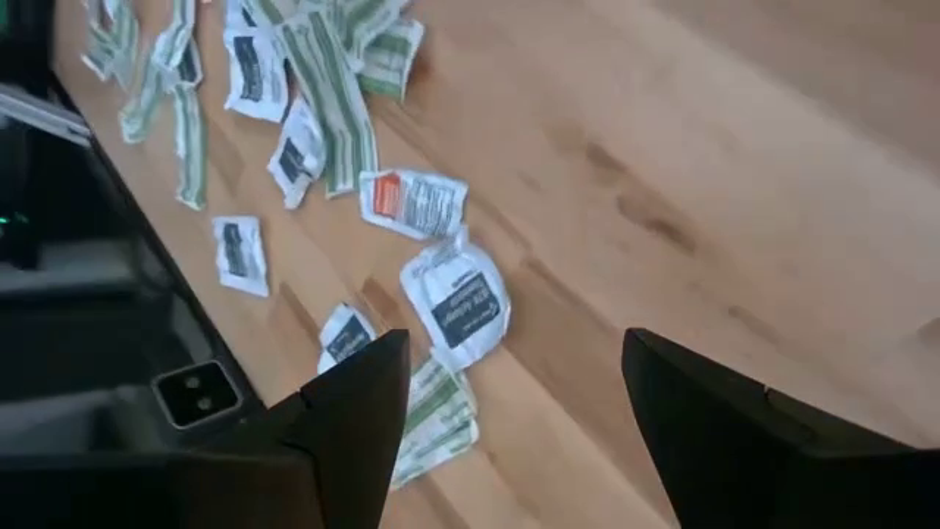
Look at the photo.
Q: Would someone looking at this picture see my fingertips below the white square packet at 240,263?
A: Yes
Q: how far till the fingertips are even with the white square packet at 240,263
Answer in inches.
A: 7.8 inches
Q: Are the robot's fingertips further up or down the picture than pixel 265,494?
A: Up
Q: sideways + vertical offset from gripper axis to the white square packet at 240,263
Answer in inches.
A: Left 6.7 inches / down 2.2 inches
